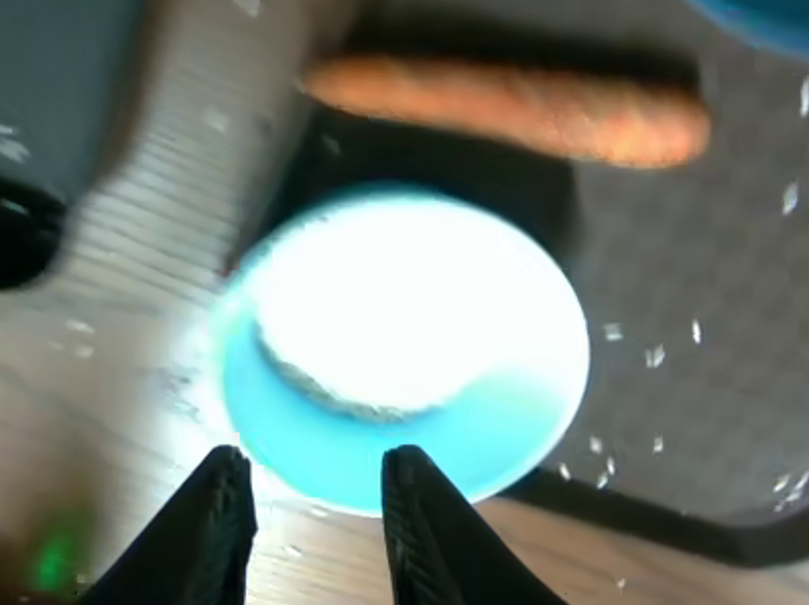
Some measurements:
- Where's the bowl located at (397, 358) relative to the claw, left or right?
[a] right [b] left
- [a] right
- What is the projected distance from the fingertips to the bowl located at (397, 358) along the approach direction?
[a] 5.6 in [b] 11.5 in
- [a] 5.6 in
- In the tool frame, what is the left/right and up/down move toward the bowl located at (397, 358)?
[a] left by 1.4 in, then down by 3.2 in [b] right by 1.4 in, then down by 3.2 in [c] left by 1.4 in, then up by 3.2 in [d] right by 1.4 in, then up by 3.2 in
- [b] right by 1.4 in, then down by 3.2 in
